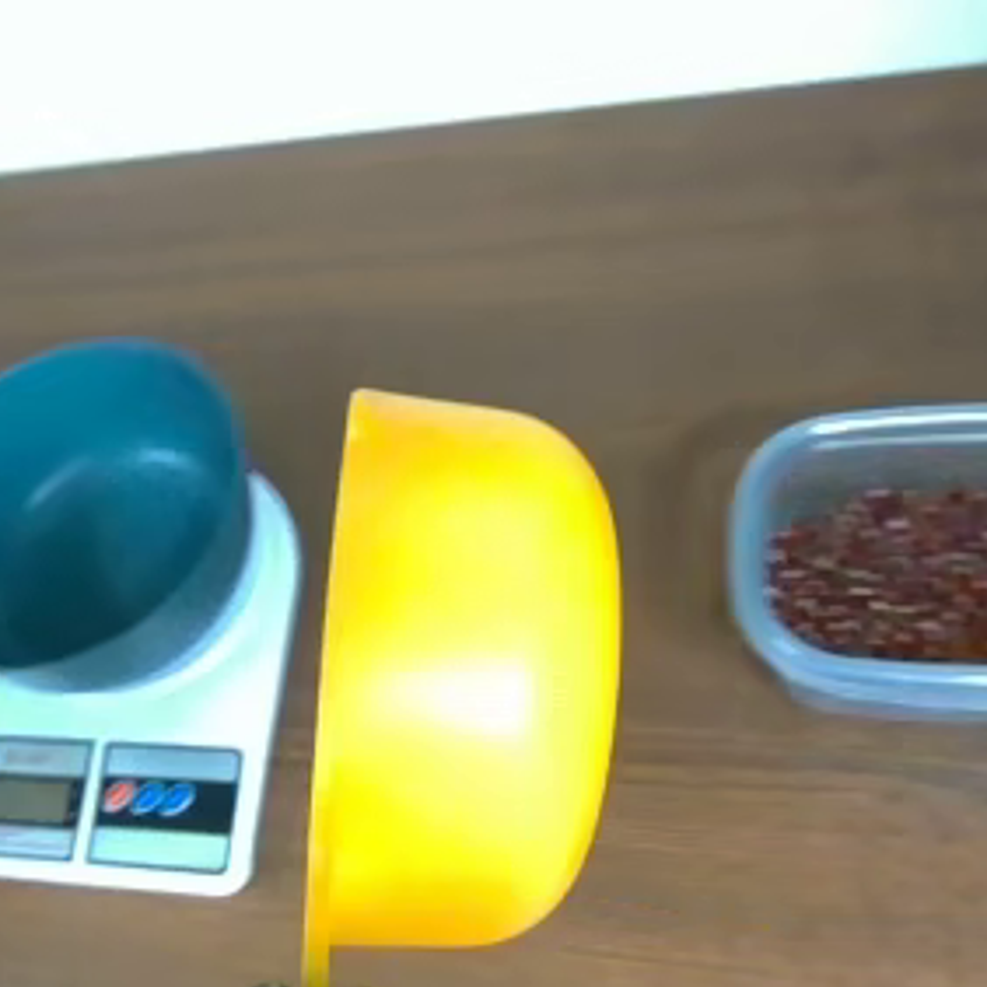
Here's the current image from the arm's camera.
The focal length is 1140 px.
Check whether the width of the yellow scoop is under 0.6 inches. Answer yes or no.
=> no
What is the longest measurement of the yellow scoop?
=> The span of the yellow scoop along its longest direction is 2 inches.
